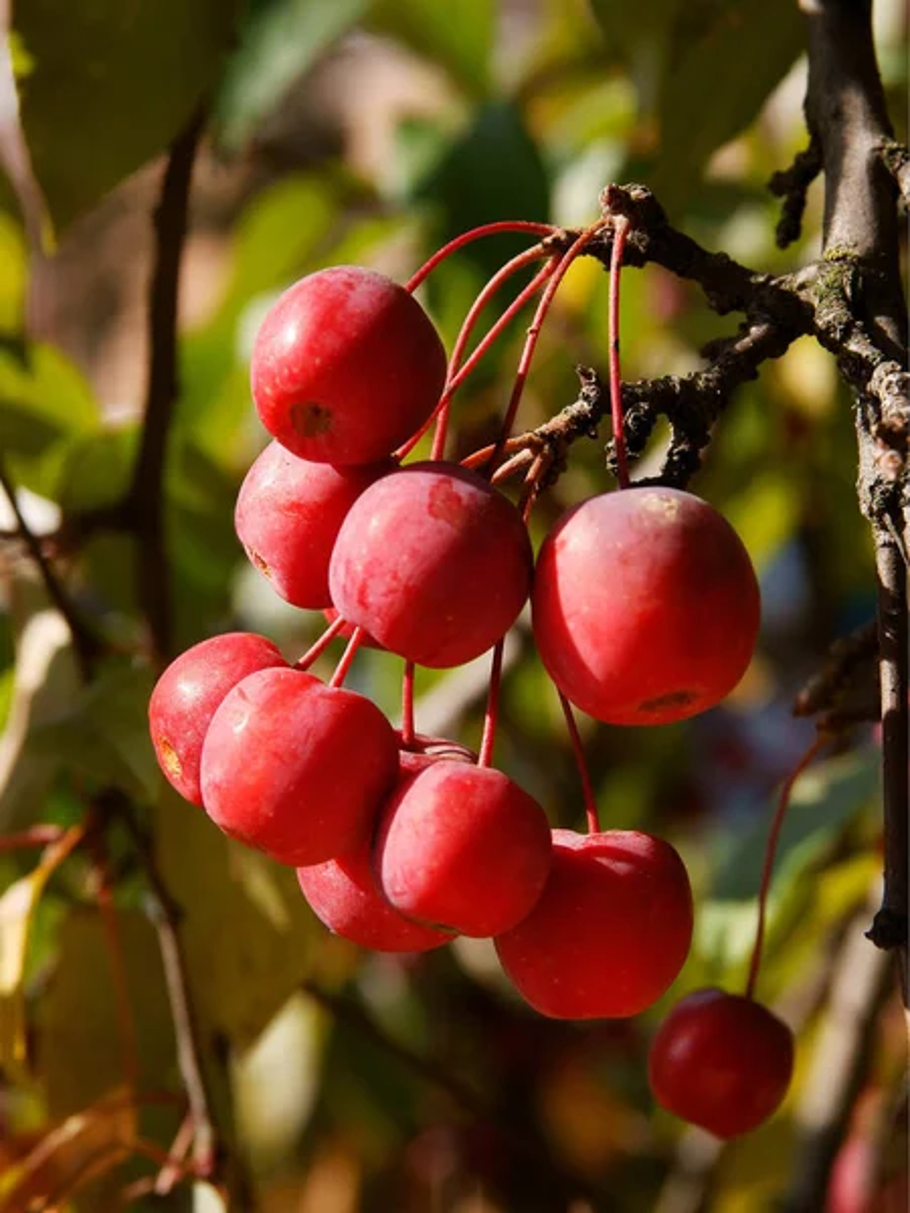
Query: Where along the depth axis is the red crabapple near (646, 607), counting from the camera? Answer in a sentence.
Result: The camera is separated from the red crabapple near (646, 607) by 0.261 m.
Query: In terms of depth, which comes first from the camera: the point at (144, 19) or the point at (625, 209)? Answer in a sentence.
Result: Of the point at (625, 209) and the point at (144, 19), the one nearer the lens is the point at (625, 209).
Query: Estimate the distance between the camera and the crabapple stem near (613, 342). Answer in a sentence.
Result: The camera is separated from the crabapple stem near (613, 342) by 0.277 m.
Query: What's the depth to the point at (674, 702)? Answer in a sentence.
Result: The z-distance from the camera to the point at (674, 702) is 0.269 m.
